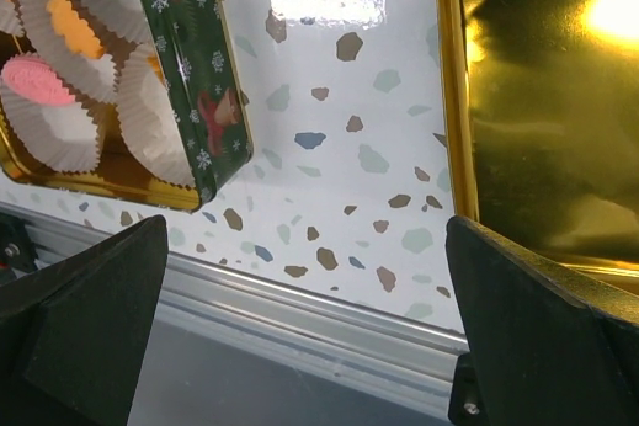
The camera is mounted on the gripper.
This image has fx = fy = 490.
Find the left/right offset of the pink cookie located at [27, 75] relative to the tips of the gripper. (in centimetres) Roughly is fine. left 18
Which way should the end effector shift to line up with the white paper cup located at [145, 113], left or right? left
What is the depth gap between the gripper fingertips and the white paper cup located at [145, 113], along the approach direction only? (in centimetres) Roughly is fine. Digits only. 13
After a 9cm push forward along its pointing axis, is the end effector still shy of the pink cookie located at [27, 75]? yes
